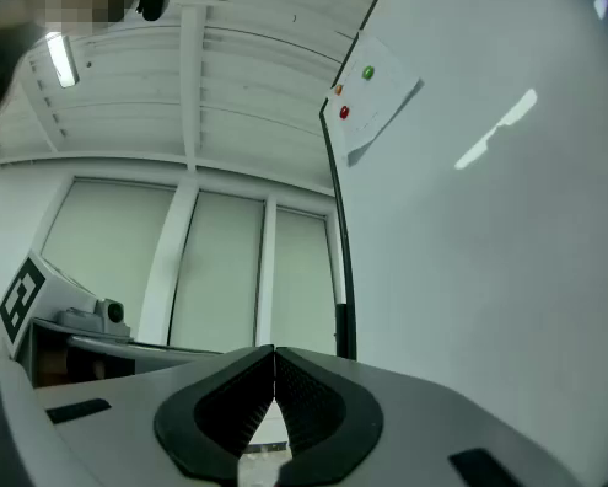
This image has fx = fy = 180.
Please report the distance between the lens and the surface at (224, 325).
(A) 135.1 centimeters
(B) 269.1 centimeters
(C) 535.9 centimeters
Answer: A
Please identify which of the surface at (419, 170) and the surface at (132, 265) is nearest the camera.
(A) the surface at (132, 265)
(B) the surface at (419, 170)
Answer: B
Can you tell how far the surface at (225, 282) is from the camera?
(A) 59.6 centimeters
(B) 94.0 centimeters
(C) 148.5 centimeters
(D) 234.5 centimeters
Answer: C
From the surface at (233, 197), how far is the surface at (224, 325)?
(A) 12.4 centimeters
(B) 126.1 centimeters
(C) 58.2 centimeters
(D) 26.8 centimeters
Answer: B
Of the surface at (233, 197) and the surface at (391, 306), which lies nearer to the camera?
(A) the surface at (233, 197)
(B) the surface at (391, 306)
Answer: B
How far off is the surface at (419, 170) from the surface at (391, 306)?
(A) 43.2 centimeters
(B) 16.0 centimeters
(C) 71.1 centimeters
(D) 26.3 centimeters
Answer: B
Say the depth of the surface at (359, 325).
(A) 14.7 centimeters
(B) 25.2 centimeters
Answer: B
